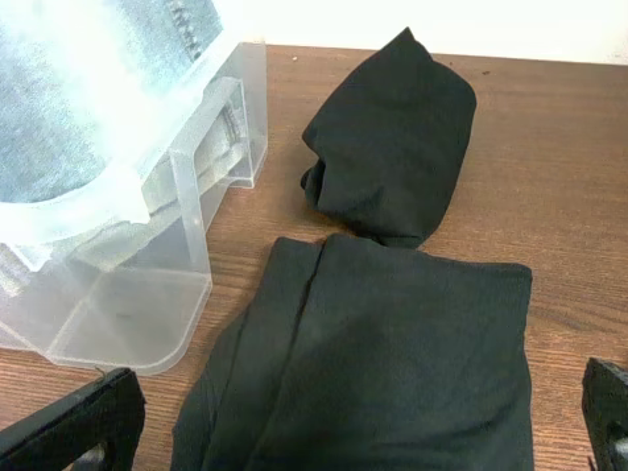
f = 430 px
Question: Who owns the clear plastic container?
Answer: Can't tell from the photo.

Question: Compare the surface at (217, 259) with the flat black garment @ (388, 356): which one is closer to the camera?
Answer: The flat black garment @ (388, 356).

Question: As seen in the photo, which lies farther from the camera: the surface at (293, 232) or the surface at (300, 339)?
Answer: The surface at (293, 232).

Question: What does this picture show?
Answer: Two pieces of black fabric lie on a brown wooden surface beside a clear plastic bin with light blue denim in it, with dark gripper fingers at the lower edges.

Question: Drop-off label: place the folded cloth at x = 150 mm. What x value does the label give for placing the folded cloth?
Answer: The label gives an x value of 150 mm.

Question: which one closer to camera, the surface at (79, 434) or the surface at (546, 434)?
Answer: The surface at (79, 434).

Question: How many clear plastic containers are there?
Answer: There is one clear plastic container.

